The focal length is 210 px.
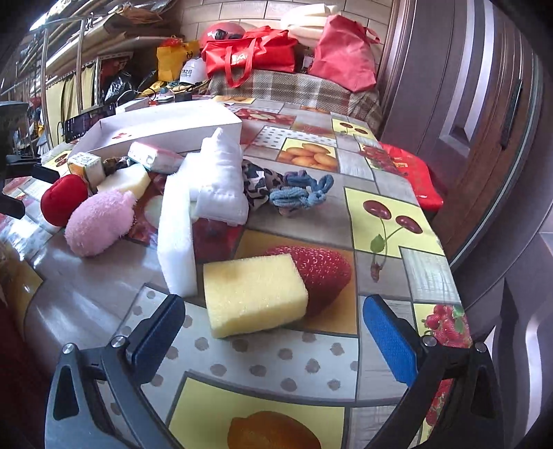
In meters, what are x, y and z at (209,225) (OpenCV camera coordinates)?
(-0.059, -0.008, 0.189)

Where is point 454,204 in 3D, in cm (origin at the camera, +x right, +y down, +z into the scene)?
(35.2, -5.7, 30.2)

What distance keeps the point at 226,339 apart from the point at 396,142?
89.1cm

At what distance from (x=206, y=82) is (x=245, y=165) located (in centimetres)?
99.9

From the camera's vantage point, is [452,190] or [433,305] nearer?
[433,305]

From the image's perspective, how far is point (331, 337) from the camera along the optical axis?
12.5 cm

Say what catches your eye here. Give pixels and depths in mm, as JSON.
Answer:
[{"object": "yellow sponge", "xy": [254, 299], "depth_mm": 118}, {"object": "table", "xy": [387, 193], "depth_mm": 274}, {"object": "folded white cloth", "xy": [225, 180], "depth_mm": 168}]

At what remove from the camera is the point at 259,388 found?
0.097 meters

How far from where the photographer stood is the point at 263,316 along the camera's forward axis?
4.55 inches

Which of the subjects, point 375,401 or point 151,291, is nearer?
point 375,401

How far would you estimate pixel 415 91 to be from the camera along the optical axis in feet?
1.747

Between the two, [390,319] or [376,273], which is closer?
[390,319]

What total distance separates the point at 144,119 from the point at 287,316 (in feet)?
1.781

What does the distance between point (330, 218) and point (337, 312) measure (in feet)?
0.350

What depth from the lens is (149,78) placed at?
77.8 cm

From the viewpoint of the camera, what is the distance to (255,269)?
0.135 metres

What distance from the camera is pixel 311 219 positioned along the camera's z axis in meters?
0.212

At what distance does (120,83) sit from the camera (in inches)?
28.62
